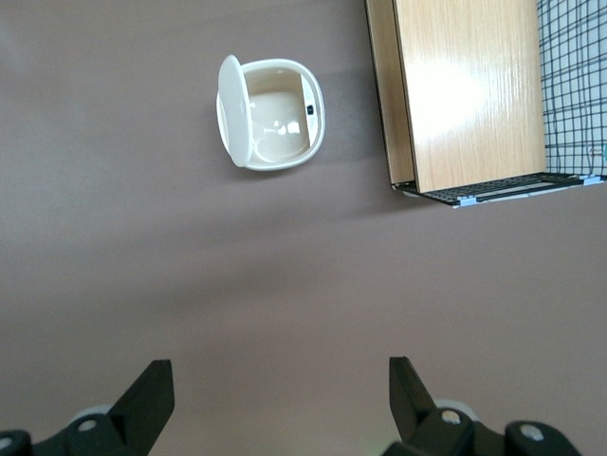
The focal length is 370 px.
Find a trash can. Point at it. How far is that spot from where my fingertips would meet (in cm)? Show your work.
Where the fingertips would meet: pixel (284, 354), depth ≈ 15.5 cm
Trash can: pixel (271, 114), depth ≈ 57.0 cm
Forward = object depth - fingertip depth = 57.0 - 15.5 = 41.5 cm
Right of the fingertips ≈ -4.6 cm
Down from the fingertips ≈ -23.2 cm
Straight-line distance = √(forward² + right² + down²) = √(41.5² + (-4.6)² + (-23.2)²) = 47.8 cm
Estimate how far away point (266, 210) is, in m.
0.607
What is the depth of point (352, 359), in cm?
65.3
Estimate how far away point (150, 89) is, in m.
0.574
